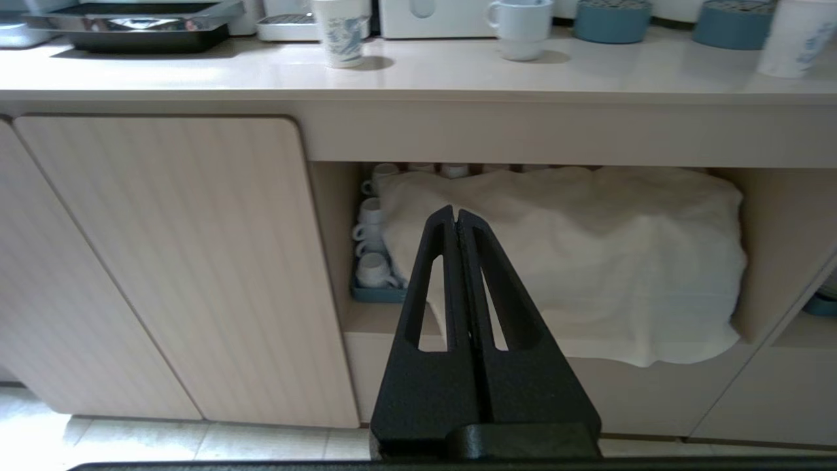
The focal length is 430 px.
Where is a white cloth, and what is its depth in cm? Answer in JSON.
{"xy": [620, 234], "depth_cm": 78.9}
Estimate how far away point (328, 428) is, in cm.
108.9
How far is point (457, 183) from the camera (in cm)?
90.4
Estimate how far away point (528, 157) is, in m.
0.591
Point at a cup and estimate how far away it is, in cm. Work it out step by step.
Position in the image: (521, 30)
Endpoints: (495, 30), (549, 30)
Apparent size = 549 - 495 = 54 px
Physical size: about 7.6 cm
Depth = focal length * physical size / apparent size = 430 * 7.6 / 54 = 60.5 cm
